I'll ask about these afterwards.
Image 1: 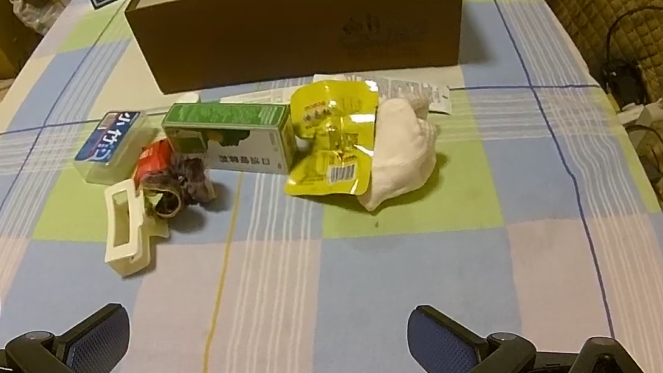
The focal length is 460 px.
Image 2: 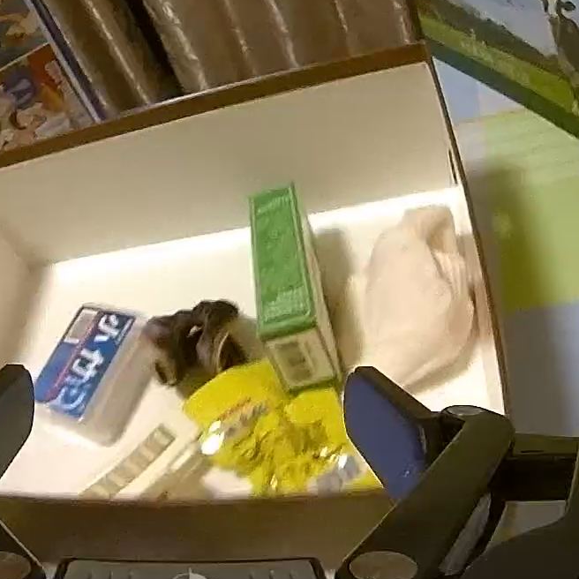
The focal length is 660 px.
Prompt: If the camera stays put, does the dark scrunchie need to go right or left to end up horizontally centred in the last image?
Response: right

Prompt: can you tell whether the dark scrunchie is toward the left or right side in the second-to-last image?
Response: left

